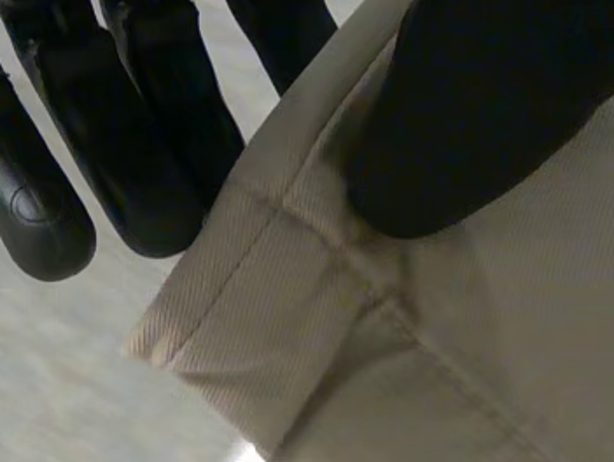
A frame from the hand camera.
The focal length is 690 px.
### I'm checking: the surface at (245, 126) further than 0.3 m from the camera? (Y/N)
Y.

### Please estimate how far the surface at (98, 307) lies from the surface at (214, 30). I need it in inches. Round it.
Around 10 in.

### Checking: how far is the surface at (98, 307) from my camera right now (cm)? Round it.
Around 53 cm.

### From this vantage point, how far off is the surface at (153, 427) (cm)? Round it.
Around 53 cm.

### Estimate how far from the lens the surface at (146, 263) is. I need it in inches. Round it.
Around 22 in.

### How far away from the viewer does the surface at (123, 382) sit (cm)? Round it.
Around 53 cm.

